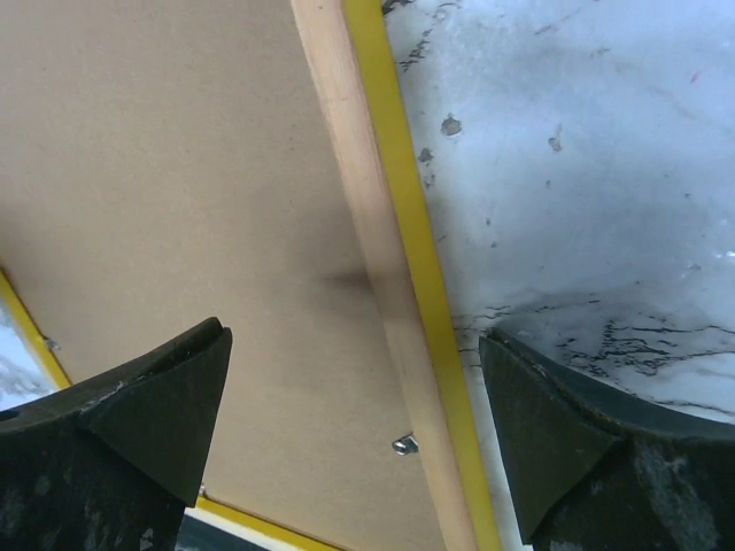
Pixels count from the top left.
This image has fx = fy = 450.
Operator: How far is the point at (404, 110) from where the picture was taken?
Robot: 132 millimeters
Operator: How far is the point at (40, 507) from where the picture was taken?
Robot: 66 millimeters
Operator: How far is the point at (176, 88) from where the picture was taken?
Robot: 165 millimeters
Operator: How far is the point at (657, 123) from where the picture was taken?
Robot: 104 millimeters
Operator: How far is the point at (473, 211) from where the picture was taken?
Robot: 136 millimeters
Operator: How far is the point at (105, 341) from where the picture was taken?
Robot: 287 millimeters
